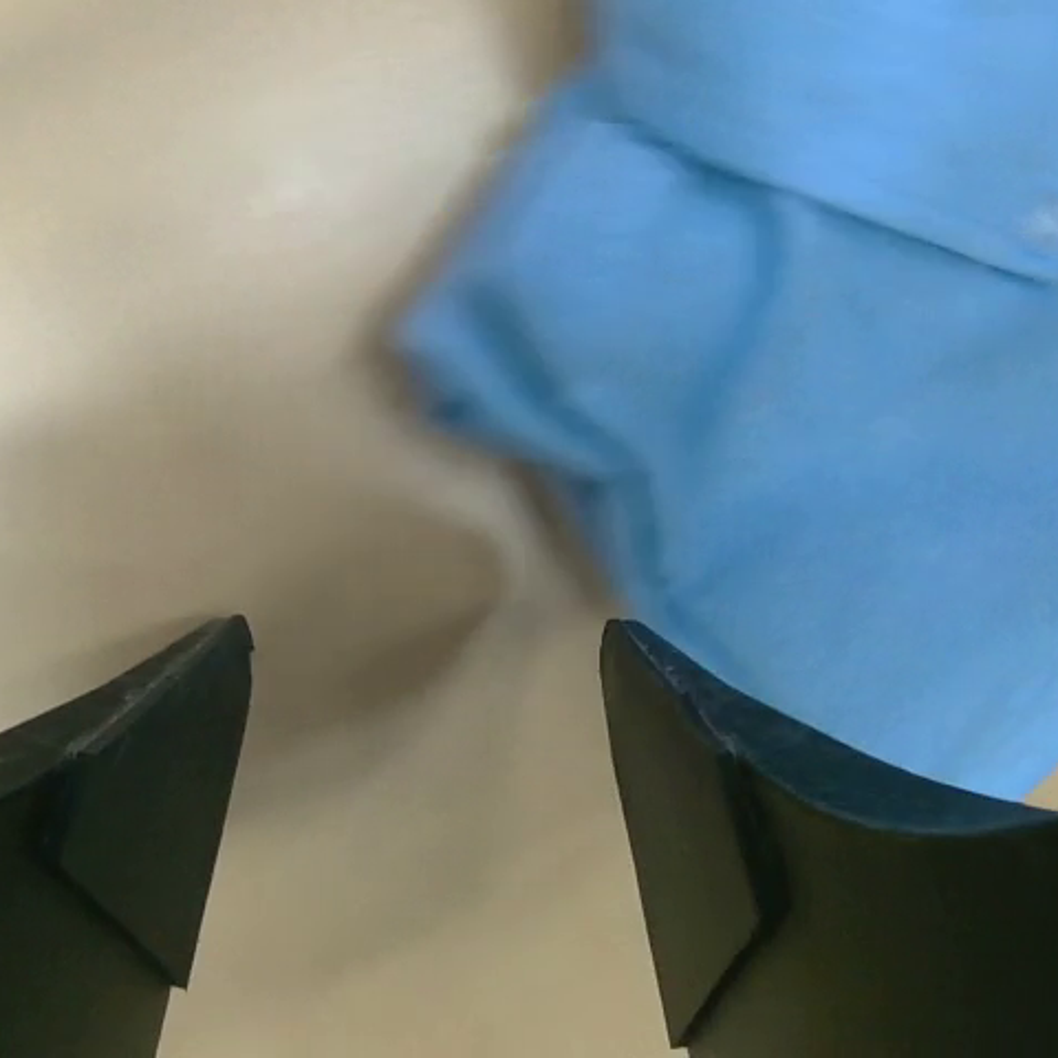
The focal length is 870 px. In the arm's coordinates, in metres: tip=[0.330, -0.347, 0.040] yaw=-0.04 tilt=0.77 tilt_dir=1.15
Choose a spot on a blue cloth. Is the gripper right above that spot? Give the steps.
Blue cloth: pixel (796, 292)
Going straight down, the gripper lands at: (390, 605)
Offset right in the picture ≈ 0.071 m
Offset up in the picture ≈ 0.060 m
Picture right, in the arm's axes = (cos(yaw), sin(yaw)) = (cos(-0.04), sin(-0.04)) = (0.999, -0.040)
Picture up, in the arm's axes = (-sin(yaw), cos(yaw)) = (0.040, 0.999)
Move = offset right × picture right + offset up × picture up = 0.071 × (0.999, -0.040) + 0.060 × (0.040, 0.999) = (0.073, 0.057) m
Target = tip + move = (0.330, -0.347) + (0.073, 0.057) = (0.403, -0.290) m
Length of the move = √(0.073² + 0.057²) = 0.093 m
Lined up (within 0.02 m)? 0.093 ≥ 0.02, so no
